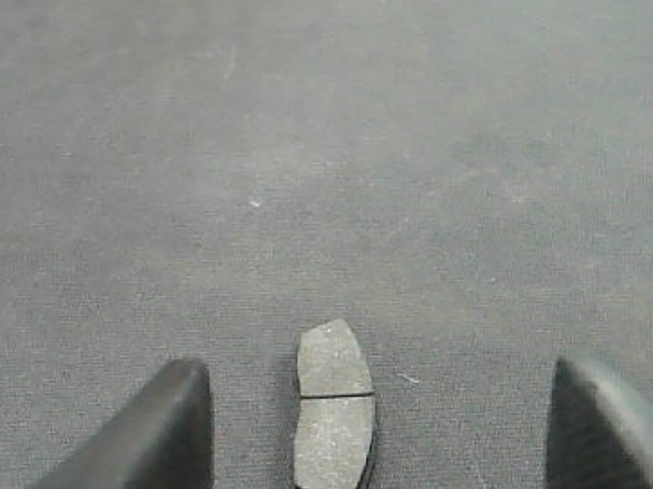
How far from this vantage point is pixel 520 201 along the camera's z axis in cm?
53.4

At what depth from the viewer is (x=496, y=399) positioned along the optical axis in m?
0.413

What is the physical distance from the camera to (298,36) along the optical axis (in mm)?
704

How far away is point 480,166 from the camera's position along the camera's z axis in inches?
22.13

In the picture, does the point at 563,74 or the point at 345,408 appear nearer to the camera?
the point at 345,408

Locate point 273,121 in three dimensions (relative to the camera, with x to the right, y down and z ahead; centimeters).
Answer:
(-3.6, -8.3, 60.2)

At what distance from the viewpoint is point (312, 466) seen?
14.53 inches

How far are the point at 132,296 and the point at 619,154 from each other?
32.3 cm

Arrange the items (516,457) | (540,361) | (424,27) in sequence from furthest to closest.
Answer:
(424,27) → (540,361) → (516,457)

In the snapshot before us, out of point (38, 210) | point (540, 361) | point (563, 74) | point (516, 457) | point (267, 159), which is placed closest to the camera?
point (516, 457)

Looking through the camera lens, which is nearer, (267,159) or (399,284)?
(399,284)

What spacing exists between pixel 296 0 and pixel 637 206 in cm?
36.5

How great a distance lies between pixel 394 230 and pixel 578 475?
15.91 inches

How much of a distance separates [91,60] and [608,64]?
392 mm

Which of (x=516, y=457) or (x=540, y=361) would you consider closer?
(x=516, y=457)

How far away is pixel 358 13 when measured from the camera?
2.429ft

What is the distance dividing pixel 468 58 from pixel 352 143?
15.5cm

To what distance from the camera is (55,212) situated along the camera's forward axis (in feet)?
1.708

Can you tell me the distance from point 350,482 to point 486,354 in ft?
0.350

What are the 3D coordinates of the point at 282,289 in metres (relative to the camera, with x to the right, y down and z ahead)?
(-0.023, 0.023, 0.471)

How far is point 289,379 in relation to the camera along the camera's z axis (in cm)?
42.2

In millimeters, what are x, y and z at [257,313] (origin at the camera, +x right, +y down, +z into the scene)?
(-35, 35, 457)

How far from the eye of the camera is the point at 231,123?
1.966ft
